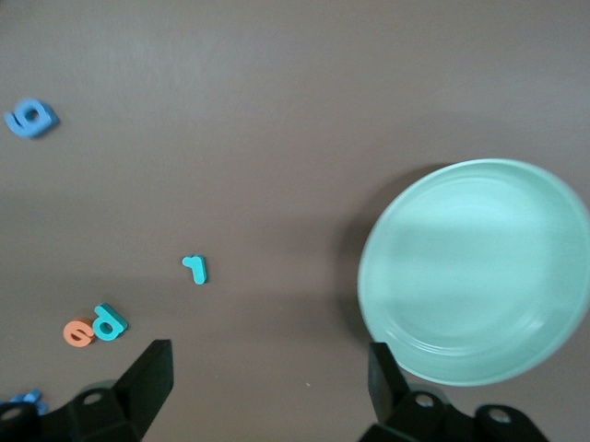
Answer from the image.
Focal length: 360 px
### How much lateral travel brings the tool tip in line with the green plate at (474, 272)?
Right: 16.9 cm.

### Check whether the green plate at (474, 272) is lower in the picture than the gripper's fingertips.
No.

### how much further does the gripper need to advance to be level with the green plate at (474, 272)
15.0 cm.

